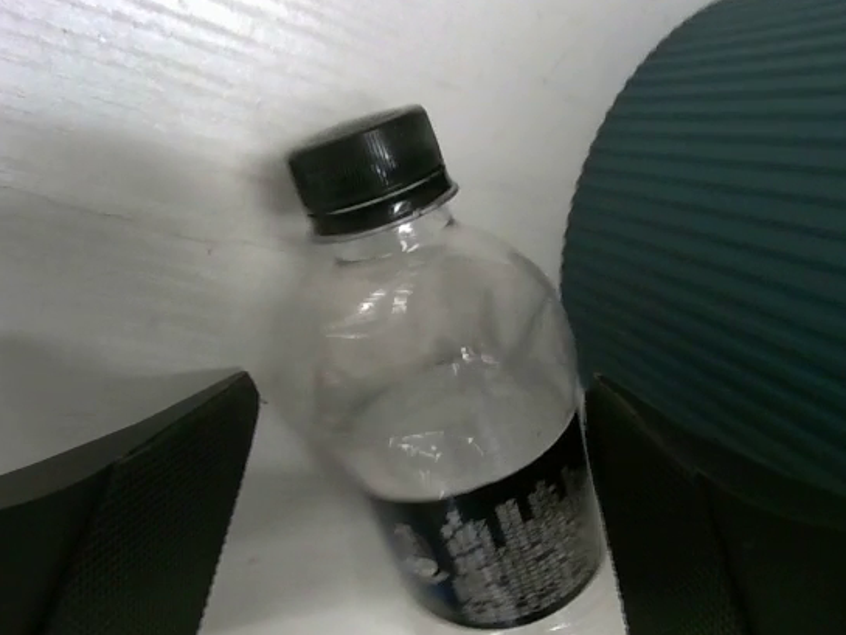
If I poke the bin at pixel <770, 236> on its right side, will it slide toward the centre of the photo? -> yes
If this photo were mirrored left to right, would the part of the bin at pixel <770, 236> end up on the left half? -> yes
